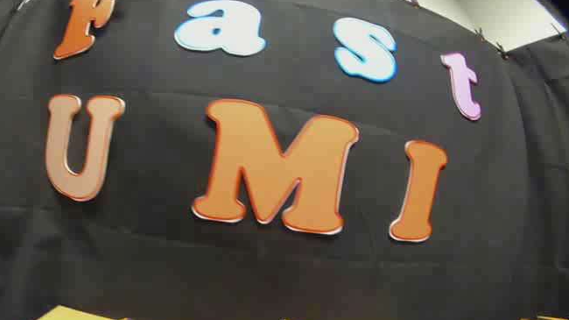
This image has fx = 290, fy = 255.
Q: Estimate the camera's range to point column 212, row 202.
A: 59.1 cm
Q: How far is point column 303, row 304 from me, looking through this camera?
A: 61.8 cm
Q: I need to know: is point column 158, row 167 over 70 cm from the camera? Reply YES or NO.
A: NO
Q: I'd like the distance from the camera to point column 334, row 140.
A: 62.0 cm
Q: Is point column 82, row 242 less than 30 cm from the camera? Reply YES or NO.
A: NO
